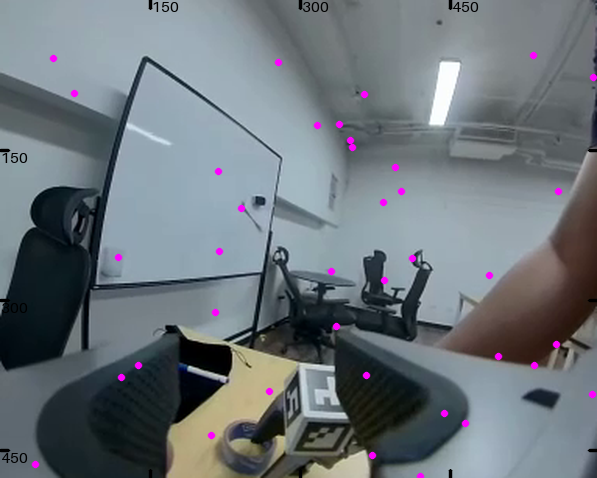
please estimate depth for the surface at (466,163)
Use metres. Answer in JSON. {"estimate_m": 3.59}
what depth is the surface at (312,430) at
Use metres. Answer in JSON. {"estimate_m": 0.20}
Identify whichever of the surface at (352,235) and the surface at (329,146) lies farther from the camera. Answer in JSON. {"estimate": "surface at (352,235)"}
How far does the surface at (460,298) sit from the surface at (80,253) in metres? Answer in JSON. {"estimate_m": 3.52}
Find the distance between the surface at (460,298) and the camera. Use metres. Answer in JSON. {"estimate_m": 2.72}
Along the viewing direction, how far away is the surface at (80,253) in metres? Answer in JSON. {"estimate_m": 0.41}
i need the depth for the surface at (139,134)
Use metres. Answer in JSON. {"estimate_m": 0.69}
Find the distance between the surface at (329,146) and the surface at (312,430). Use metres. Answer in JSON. {"estimate_m": 3.46}
